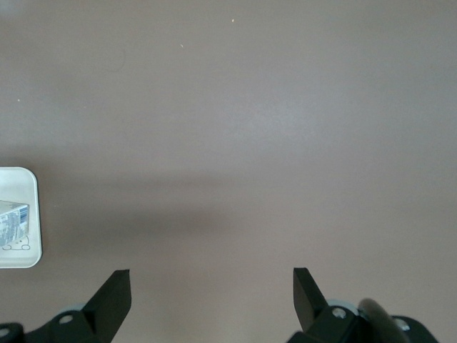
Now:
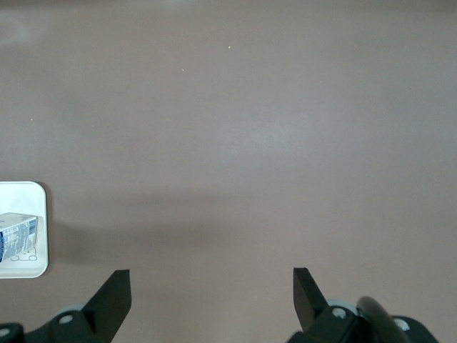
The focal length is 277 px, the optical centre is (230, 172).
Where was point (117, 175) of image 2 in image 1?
[112, 160]
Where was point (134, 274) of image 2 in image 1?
[133, 266]
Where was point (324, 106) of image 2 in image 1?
[336, 87]
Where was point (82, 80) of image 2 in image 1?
[72, 57]
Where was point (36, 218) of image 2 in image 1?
[28, 206]
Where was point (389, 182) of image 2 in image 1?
[403, 169]
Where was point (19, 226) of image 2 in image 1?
[9, 215]
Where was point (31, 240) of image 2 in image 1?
[23, 229]
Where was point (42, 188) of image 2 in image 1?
[33, 174]
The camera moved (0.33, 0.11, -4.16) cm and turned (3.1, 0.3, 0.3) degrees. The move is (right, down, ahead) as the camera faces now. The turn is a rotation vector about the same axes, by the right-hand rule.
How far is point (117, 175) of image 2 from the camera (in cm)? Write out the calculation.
In image 1: (112, 160)
Lens distortion: small
Corrected for the turn = (112, 160) rotated by (-3.1, -0.3, -0.3) degrees = (110, 176)
Disparity in x = 110 - 117 = -7 px, too small to triangulate
Depth ≈ 62.7 cm
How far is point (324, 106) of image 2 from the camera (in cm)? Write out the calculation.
In image 1: (336, 87)
Lens distortion: small
Corrected for the turn = (336, 87) rotated by (-3.1, -0.3, -0.3) degrees = (332, 103)
Disparity in x = 332 - 324 = 8 px, too small to triangulate
Depth ≈ 62.1 cm
